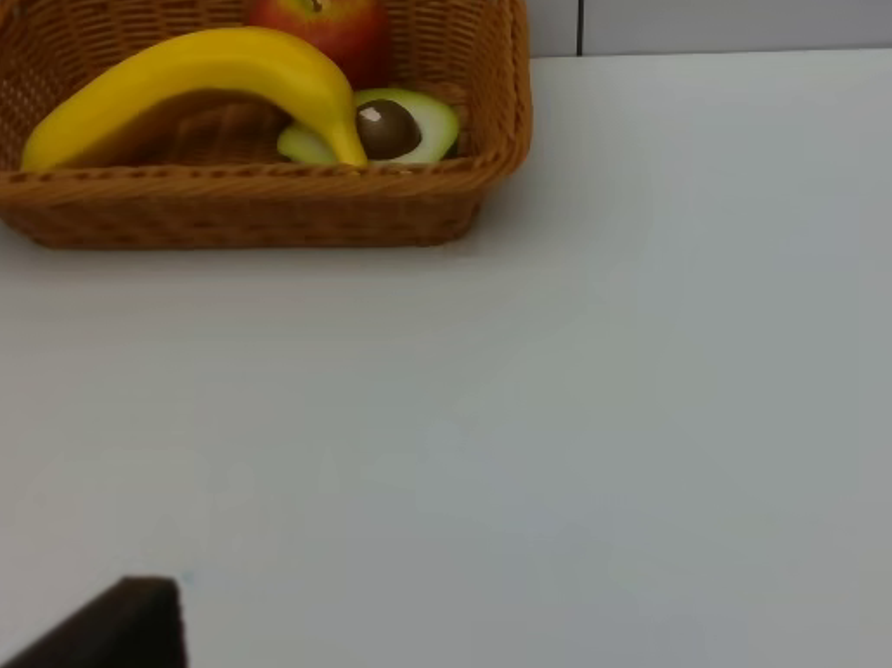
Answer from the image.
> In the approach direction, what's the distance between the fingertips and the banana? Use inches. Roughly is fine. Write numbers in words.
sixteen inches
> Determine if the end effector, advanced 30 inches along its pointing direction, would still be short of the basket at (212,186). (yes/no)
no
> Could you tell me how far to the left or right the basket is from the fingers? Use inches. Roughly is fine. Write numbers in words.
left by five inches
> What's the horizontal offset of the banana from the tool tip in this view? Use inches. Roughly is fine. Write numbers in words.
left by six inches
